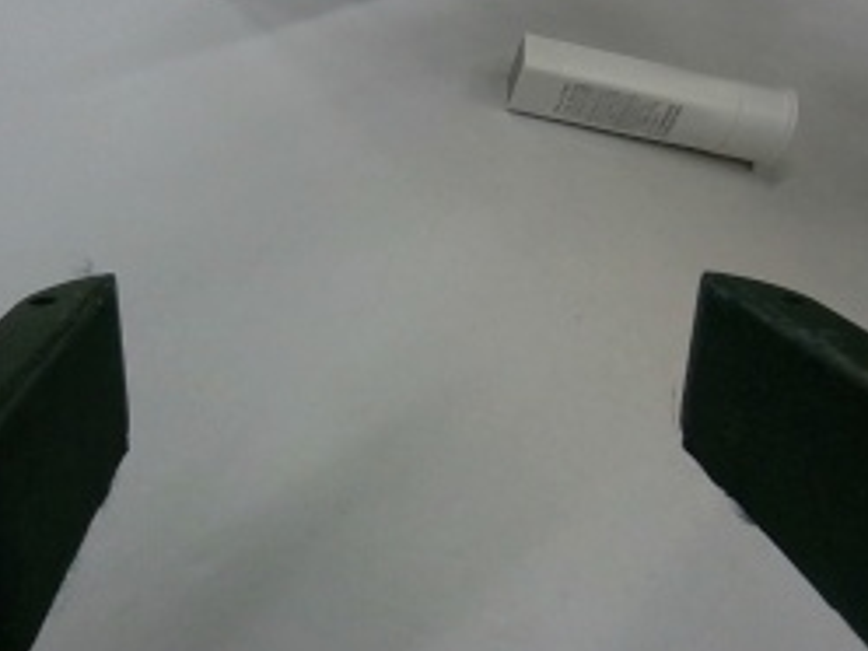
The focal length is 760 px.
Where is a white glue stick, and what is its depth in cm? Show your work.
Pixel: (579, 85)
Opposite edges: (512, 70), (793, 132)
Span in pixels = sqrt((793 - 512)**2 + (132 - 70)**2) = 288 px
Physical span ~ 9.1 cm
Depth = focal length * physical span / span in pixels = 760 * 9.1 / 288 = 24.0 cm
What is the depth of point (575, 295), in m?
0.206
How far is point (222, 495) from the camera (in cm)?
15.3
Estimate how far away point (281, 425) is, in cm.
16.5
